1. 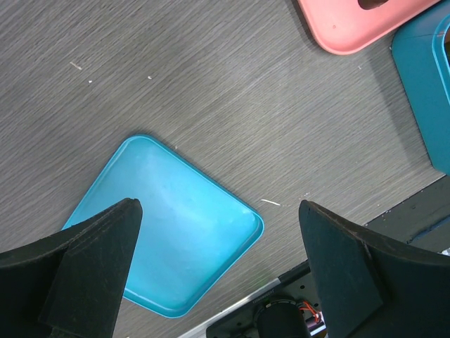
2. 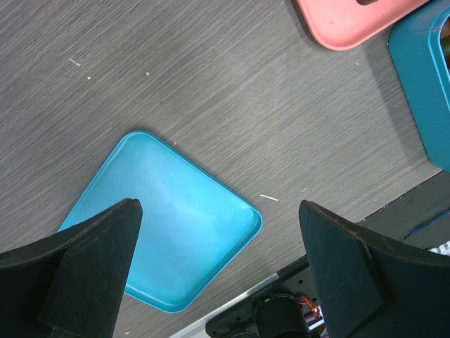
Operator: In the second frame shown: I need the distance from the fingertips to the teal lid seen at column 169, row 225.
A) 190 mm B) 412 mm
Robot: A
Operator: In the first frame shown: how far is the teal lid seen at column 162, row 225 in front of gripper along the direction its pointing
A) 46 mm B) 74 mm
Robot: B
